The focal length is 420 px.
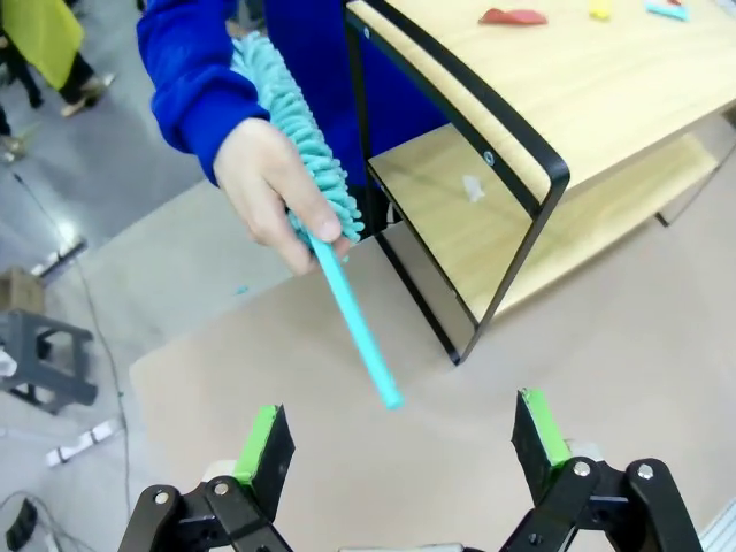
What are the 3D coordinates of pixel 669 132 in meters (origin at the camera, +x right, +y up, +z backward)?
(0.166, 0.084, -0.180)

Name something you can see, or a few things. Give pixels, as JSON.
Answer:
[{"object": "teal duster", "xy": [301, 150]}]

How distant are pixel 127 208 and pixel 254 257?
78.6 cm

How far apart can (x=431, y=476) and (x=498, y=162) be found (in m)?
0.37

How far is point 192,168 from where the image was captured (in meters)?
1.81

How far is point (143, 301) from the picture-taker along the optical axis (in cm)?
156.7

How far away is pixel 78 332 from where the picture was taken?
1444 mm

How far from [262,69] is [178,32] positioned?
0.302 ft

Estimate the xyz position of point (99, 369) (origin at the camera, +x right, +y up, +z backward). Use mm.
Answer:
(-1138, -364, -1458)

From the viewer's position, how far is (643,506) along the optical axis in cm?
7.7

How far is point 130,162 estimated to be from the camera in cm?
187.7

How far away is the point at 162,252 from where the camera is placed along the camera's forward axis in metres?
1.65

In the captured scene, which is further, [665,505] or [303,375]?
[303,375]

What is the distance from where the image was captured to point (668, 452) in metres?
0.41

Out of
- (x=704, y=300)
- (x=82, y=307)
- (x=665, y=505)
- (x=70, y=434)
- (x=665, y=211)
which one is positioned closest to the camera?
(x=665, y=505)

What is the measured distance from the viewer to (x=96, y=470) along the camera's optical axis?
128.2 cm

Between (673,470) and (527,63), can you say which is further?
(673,470)

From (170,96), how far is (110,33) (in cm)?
353.2
